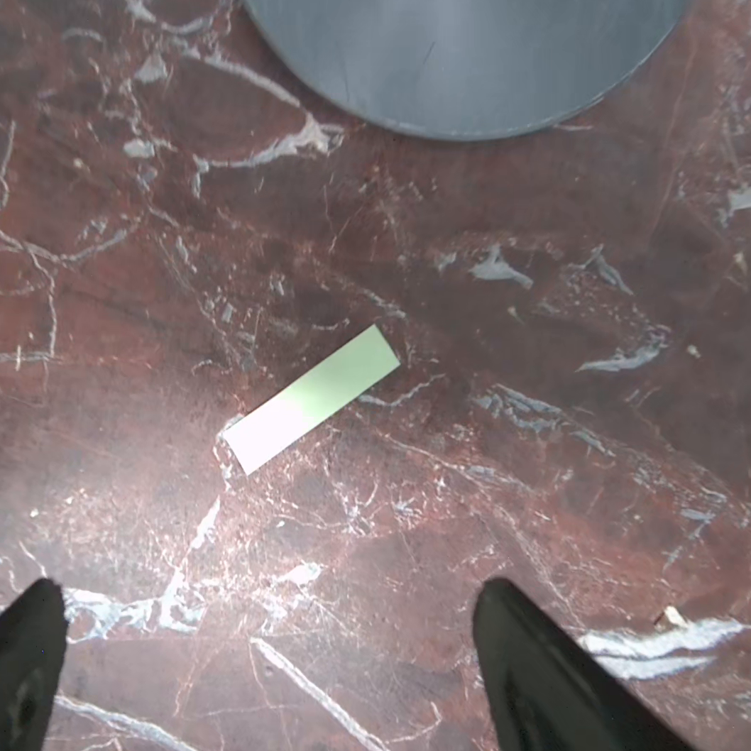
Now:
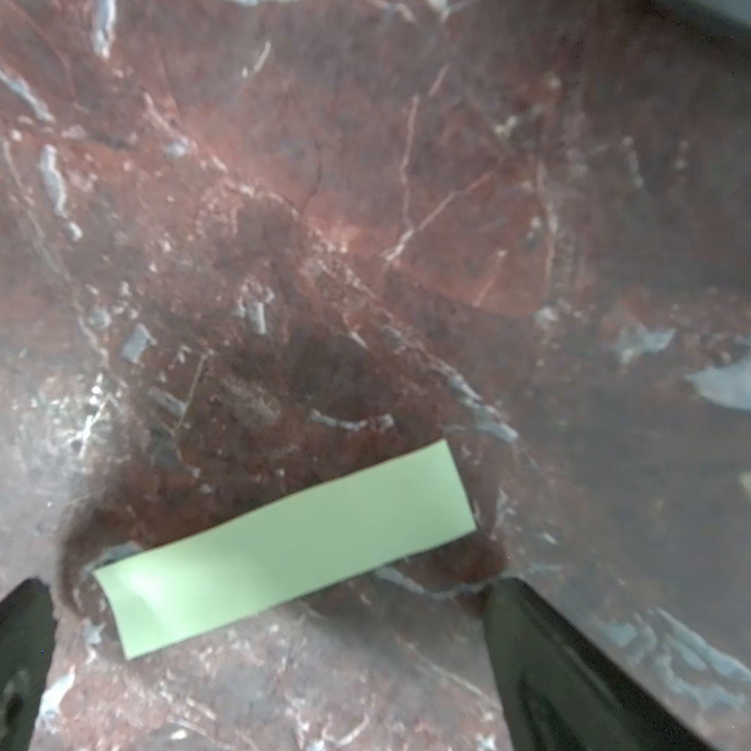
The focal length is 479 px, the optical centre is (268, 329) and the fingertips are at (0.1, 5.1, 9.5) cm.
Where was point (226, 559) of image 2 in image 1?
[284, 408]
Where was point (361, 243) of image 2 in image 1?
[316, 247]
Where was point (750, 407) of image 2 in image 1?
[499, 277]
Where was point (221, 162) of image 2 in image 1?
[252, 227]
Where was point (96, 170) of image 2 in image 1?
[199, 241]
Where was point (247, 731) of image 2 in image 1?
[316, 511]
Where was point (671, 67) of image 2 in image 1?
[419, 154]
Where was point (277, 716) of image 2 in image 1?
[330, 497]
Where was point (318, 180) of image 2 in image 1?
[293, 226]
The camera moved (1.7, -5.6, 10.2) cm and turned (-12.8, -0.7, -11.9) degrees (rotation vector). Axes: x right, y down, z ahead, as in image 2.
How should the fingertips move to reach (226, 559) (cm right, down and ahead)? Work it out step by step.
Match in image 1: (284, 408)
Lens distortion: small
With the camera's turn undone = (284, 408) rotated by (12.8, 0.7, 11.9) degrees = (284, 303)
Disparity in y = 303 - 559 = -256 px
Pixels from centre = 303 - 329 = -26 px
Depth = (focal length * move down - pixels from centre * move ahead) / disparity = (479 * (-5.6) - (-26) * 10.2) / (-256) = (-2682.4 - (-265.2)) / (-256) = -2417.2 / (-256) = 9.4 cm
Right of the camera ~ -0.8 cm
Down from the camera ~ 4.2 cm
Offset = (right, down, depth) - fingertips = (-0.8, 4.2, 9.4) - (0.1, 5.1, 9.5) = (-0.9, -0.9, -0.1) cm
Between the fingers? yes
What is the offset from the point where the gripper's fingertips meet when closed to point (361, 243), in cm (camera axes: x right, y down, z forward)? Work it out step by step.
Match in image 1: (316, 247)
Lens distortion: small, but non-square pixels can throw off triangulation
Depth ~ 8.5 cm
Right of the camera = (x - centre x) * depth / focal length = (361 - 268) * 8.5 / 479 = 1.7 cm
Down from the camera = (y - centre y) * depth / focal length = (243 - 329) * 8.5 / 479 = -1.5 cm
Offset = (right, down, depth) - fingertips = (1.7, -1.5, 8.5) - (0.1, 5.1, 9.5) = (1.6, -6.6, -1.0) cm
Between the fingers? no
